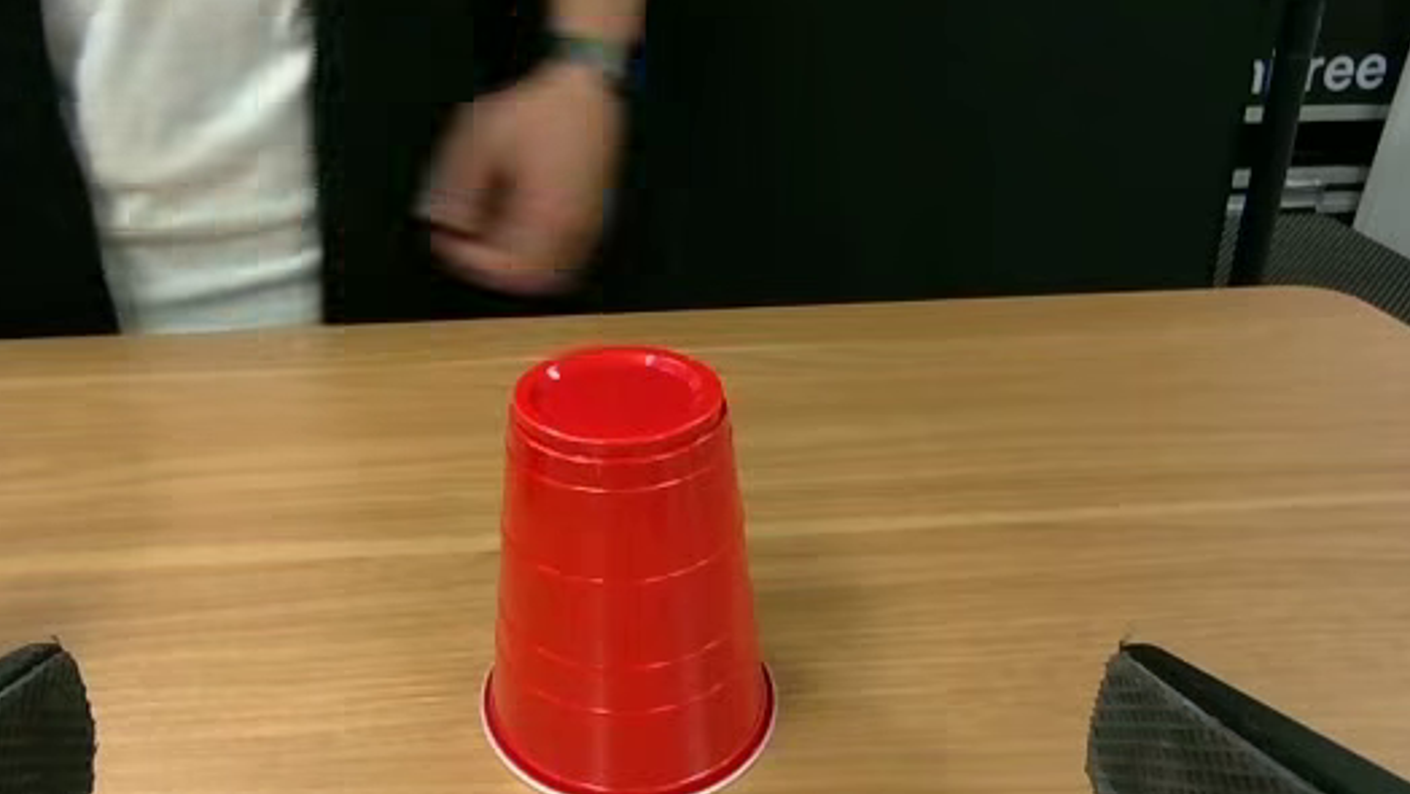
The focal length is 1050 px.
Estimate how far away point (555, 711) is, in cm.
30.8
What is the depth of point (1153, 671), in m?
0.085
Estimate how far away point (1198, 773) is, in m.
0.078
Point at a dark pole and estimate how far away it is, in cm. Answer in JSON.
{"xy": [1257, 230], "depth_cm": 114.1}
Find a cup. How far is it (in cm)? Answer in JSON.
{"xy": [631, 695], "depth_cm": 29.9}
